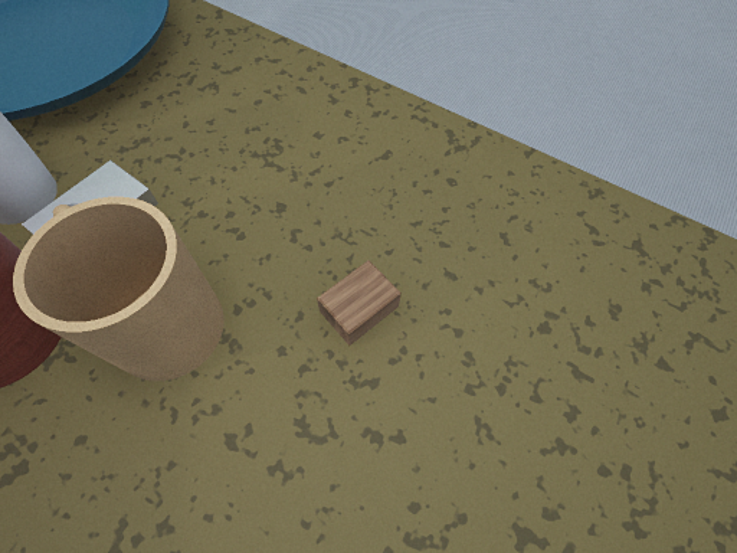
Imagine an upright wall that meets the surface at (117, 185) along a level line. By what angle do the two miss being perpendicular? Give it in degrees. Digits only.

0

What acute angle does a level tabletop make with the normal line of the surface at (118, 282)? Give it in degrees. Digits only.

1

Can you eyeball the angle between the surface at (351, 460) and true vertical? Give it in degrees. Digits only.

90

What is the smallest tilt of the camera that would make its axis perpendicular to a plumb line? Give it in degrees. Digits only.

62

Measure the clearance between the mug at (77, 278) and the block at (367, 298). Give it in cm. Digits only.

6.1

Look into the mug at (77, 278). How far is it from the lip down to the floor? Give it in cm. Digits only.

8.5

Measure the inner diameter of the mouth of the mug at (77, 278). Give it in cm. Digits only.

6.3

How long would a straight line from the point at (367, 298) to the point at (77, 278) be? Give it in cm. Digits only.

16.0

